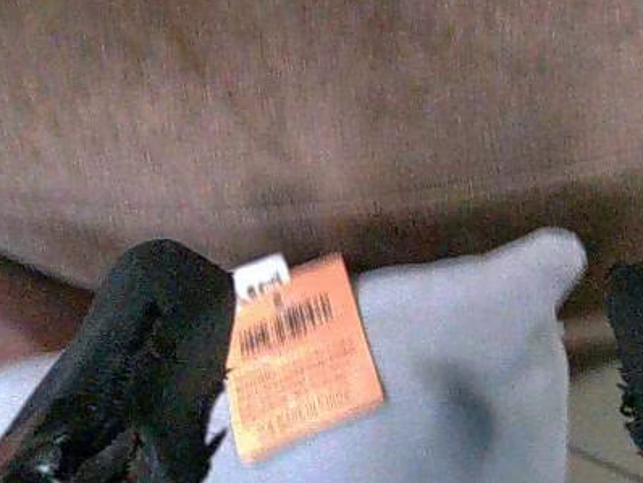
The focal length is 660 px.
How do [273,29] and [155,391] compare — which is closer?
[155,391]

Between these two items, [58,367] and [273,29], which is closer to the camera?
[58,367]

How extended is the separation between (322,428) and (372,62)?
110 millimetres

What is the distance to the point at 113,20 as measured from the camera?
0.631ft

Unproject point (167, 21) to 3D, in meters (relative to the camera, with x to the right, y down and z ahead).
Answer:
(-0.044, -0.063, 0.188)

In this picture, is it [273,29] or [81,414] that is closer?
[81,414]

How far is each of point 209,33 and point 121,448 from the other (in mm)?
146

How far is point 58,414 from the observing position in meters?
0.06

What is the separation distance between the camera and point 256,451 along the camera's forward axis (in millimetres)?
203

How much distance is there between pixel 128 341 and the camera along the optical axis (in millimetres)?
72

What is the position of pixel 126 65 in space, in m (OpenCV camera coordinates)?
(-0.057, -0.052, 0.196)

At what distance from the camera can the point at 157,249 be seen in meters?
0.09

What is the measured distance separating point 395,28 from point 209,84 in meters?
0.06

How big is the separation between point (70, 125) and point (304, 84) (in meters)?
0.08

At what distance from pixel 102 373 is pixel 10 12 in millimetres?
169

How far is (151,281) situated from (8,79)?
0.15 m

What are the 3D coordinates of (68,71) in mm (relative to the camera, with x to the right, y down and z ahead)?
(-76, -51, 200)

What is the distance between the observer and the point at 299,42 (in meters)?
0.18

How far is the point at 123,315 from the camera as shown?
0.248 ft

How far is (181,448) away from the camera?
0.08 meters

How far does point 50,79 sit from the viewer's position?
0.20 metres
